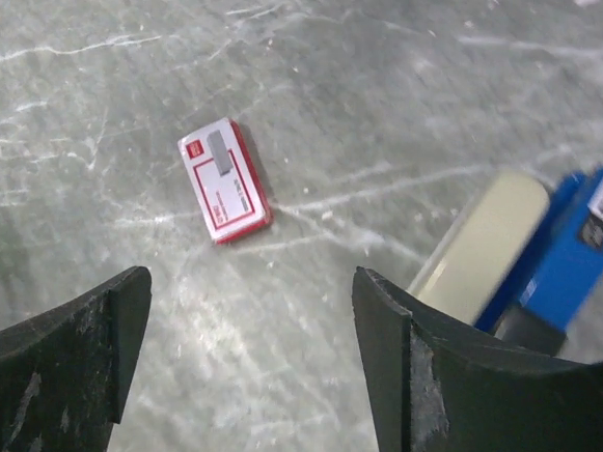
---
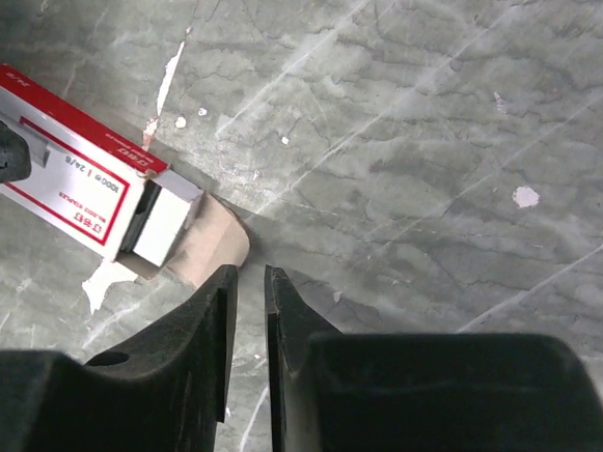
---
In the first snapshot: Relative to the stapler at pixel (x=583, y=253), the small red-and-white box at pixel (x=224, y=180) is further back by 6 cm.
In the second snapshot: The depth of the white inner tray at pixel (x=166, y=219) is 15 cm.
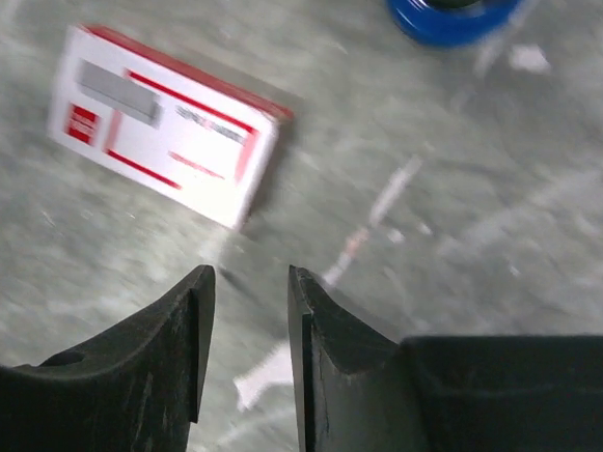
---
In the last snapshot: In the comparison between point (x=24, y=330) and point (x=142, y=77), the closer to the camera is point (x=142, y=77).
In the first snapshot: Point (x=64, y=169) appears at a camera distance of 31 cm.
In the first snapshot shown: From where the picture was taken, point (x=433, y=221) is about 26 cm away.
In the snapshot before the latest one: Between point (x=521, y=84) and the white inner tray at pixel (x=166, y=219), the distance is 12 cm.
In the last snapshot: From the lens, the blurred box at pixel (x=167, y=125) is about 13 cm away.
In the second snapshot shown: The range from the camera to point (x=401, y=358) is 3 cm.
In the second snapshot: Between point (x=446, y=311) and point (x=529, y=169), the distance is 5 cm.
